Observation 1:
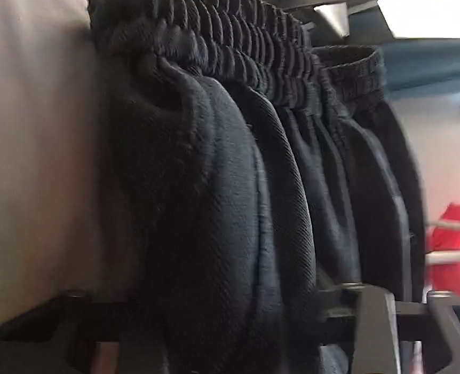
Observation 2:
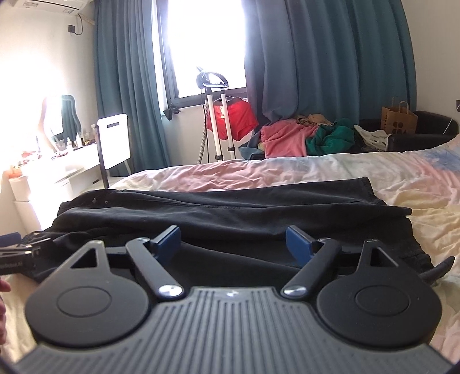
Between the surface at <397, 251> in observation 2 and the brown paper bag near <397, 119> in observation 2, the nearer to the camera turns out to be the surface at <397, 251> in observation 2.
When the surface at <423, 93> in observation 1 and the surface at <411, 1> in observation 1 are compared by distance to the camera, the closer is the surface at <411, 1> in observation 1.
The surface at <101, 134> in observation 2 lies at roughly 1.14 meters from the camera.
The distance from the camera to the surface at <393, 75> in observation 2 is 1.30 meters.
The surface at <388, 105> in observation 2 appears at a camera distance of 1.39 meters.
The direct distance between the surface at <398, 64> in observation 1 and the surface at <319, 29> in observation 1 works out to 0.47 meters.
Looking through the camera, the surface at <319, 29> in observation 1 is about 1.35 meters away.
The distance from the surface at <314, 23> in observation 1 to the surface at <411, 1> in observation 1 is 0.38 meters.
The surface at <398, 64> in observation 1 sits 1.59 meters from the camera.
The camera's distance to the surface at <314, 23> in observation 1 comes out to 1.30 meters.
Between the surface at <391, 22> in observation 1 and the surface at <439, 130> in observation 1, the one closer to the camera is the surface at <391, 22> in observation 1.
